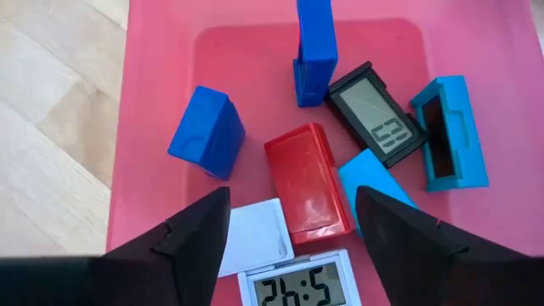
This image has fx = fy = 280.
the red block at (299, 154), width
35 millimeters
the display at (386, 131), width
33 millimeters
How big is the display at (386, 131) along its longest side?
61 millimeters
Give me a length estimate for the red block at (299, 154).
59 millimeters
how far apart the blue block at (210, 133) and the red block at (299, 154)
53 millimeters
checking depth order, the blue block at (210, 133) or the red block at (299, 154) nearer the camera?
The blue block
